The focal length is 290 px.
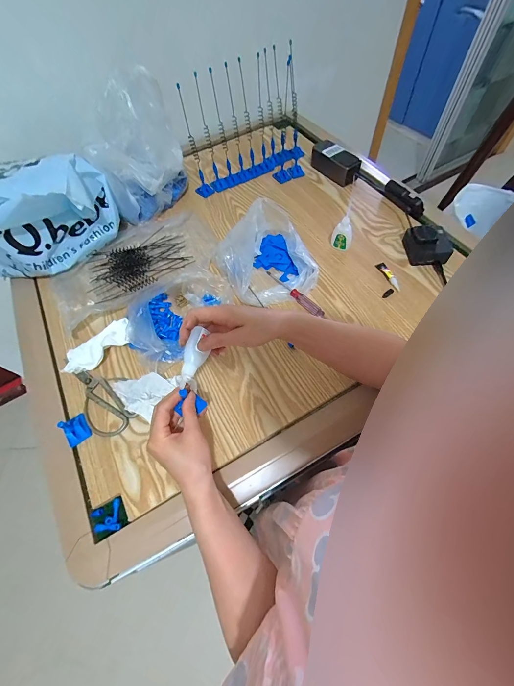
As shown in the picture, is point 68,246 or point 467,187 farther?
point 467,187

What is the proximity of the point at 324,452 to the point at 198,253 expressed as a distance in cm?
48.7

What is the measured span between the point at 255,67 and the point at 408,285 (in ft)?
1.885

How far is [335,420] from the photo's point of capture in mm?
475

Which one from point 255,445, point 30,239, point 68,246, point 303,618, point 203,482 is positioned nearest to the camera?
point 303,618

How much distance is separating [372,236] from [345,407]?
41.1 cm

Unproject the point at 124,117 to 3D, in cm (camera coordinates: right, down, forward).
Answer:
(-25.8, -43.7, 56.4)

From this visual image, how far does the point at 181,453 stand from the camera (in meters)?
0.337

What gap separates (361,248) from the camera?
64.2 cm

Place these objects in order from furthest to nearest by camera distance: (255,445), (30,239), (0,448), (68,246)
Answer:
(0,448)
(68,246)
(30,239)
(255,445)

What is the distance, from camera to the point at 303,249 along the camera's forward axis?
1.855 ft

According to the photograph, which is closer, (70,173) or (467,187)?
(70,173)

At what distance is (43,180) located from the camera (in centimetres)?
51.4

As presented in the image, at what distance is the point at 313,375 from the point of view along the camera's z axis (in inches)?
19.77

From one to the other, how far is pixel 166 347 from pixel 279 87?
0.671 m

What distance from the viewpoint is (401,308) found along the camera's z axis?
0.555 meters

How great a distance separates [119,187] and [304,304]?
1.531ft

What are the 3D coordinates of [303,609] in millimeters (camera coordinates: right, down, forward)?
(37, 213, 232)

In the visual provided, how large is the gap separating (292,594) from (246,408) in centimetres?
25.2

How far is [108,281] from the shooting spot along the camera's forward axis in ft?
2.036

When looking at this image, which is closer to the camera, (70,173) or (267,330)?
(267,330)

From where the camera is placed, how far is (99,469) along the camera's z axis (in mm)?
446

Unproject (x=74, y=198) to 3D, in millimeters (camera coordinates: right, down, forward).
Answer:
(-326, -258, 518)
